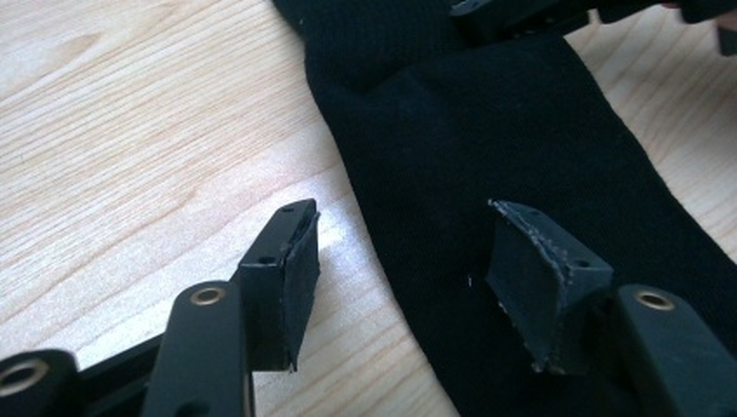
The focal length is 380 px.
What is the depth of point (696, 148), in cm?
13.1
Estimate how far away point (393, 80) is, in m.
0.121
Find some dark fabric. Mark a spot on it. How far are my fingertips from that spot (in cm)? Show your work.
Where the fingertips would meet: pixel (401, 233), depth ≈ 11.4 cm
Dark fabric: pixel (466, 125), depth ≈ 10.5 cm
Forward = object depth − fingertip depth = 10.5 − 11.4 = -0.9 cm
Right of the fingertips ≈ 1.8 cm
Down from the fingertips ≈ -3.1 cm
Distance = √(forward² + right² + down²) = √((-0.9)² + 1.8² + (-3.1)²) = 3.7 cm
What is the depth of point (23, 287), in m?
0.106
